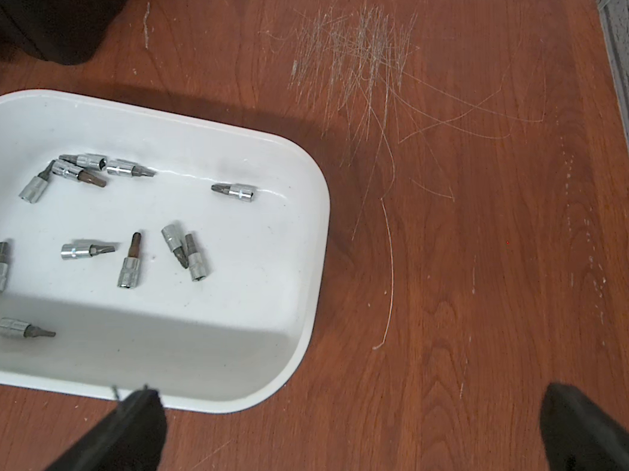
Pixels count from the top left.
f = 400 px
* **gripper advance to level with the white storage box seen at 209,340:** 14.7 cm
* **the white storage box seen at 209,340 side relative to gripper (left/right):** Left
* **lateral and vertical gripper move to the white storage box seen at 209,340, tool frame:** 10.6 cm to the left and 13.4 cm down
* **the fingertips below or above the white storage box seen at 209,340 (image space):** Below
